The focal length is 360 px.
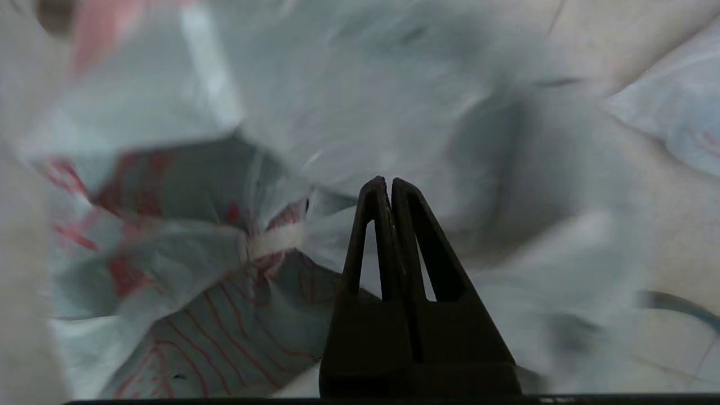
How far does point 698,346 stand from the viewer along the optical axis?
1.341 ft

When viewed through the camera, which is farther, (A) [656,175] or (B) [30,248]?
(B) [30,248]

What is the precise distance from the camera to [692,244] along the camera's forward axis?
39.3 cm

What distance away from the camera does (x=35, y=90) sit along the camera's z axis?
17.35 inches

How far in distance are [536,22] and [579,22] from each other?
0.139 feet

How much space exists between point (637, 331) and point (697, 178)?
0.180 metres

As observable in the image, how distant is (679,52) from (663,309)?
0.896 ft

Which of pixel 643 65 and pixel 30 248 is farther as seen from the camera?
pixel 30 248

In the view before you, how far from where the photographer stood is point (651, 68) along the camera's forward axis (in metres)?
0.343

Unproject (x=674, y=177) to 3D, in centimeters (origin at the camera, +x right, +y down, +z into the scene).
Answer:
(33.6, -2.8, 38.4)

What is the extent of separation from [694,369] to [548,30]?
0.417 meters

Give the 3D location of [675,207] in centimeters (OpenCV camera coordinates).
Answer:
(34.1, 0.4, 38.9)

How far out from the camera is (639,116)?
354 mm

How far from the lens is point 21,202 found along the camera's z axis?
46.9 centimetres

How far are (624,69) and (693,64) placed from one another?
0.203 ft

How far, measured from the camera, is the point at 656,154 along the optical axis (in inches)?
15.07

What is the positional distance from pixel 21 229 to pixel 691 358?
2.750 feet

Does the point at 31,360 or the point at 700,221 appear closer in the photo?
the point at 700,221

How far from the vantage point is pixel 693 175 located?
15.05 inches

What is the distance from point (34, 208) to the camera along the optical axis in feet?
1.538

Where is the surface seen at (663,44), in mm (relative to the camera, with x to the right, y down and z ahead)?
(310, -162, 368)
